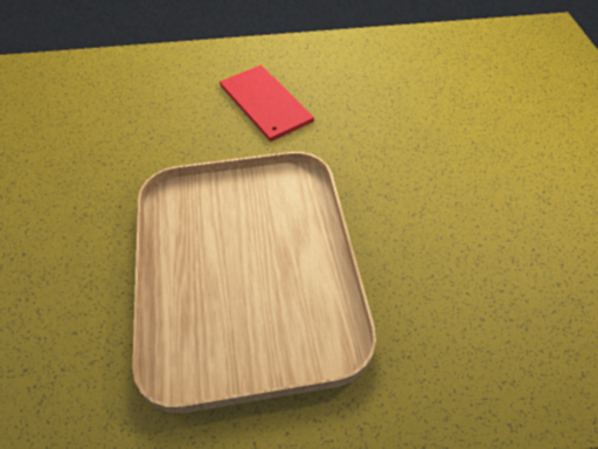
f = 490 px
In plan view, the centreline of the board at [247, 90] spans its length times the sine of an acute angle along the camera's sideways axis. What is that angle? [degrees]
33°.
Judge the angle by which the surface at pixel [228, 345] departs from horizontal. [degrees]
0°.
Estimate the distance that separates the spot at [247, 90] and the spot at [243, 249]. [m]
0.29 m.
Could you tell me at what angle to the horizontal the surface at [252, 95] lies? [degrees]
0°.
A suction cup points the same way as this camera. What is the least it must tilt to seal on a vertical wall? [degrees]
54°.
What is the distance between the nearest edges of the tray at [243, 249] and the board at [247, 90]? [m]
0.04 m.
